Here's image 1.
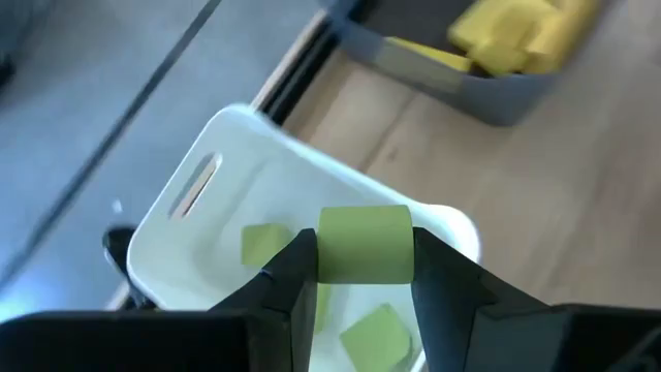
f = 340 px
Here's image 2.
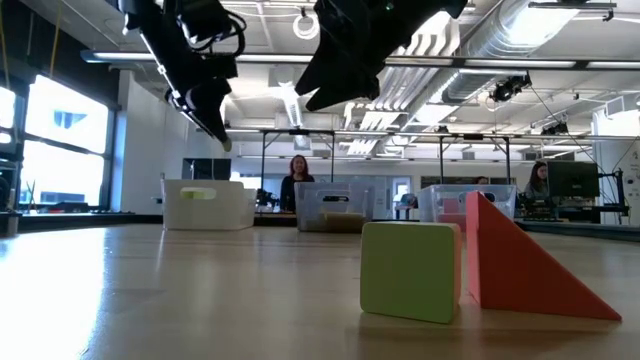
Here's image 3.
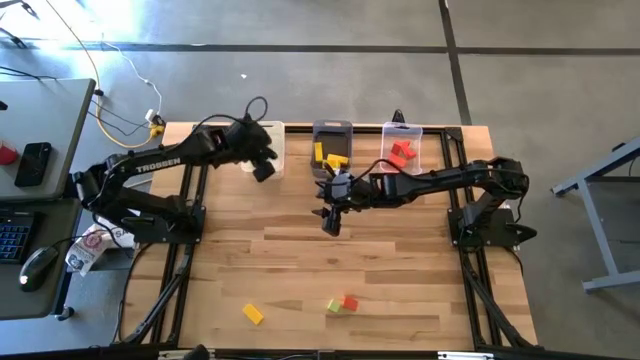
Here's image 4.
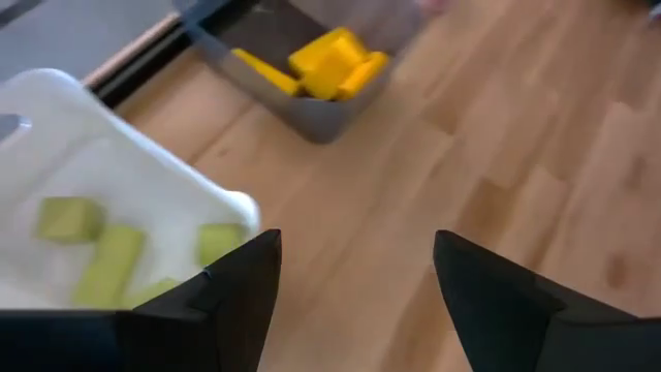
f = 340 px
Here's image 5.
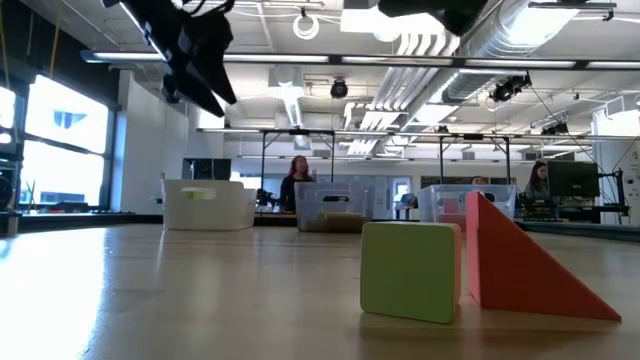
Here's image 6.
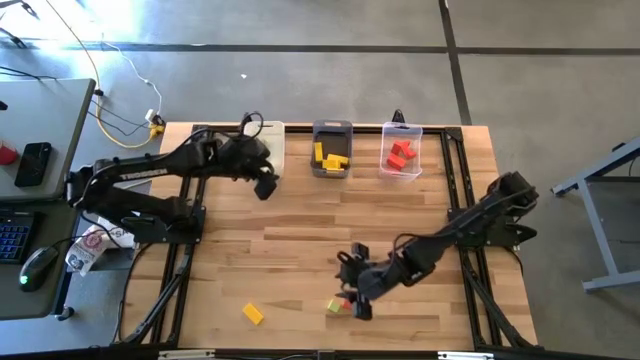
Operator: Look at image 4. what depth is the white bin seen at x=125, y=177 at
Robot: 28.2 centimetres
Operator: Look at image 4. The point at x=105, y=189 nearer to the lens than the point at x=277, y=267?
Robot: no
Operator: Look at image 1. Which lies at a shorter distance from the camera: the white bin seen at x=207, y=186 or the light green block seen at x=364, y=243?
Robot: the light green block
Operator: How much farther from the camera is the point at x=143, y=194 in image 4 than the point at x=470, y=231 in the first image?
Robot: 10.8 centimetres
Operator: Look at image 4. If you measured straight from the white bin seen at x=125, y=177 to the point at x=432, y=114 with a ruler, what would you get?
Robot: 29.4 centimetres
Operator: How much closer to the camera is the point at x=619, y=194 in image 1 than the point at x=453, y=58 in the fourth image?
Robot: 15.0 centimetres
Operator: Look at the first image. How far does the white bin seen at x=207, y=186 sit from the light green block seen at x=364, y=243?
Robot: 20.0 centimetres
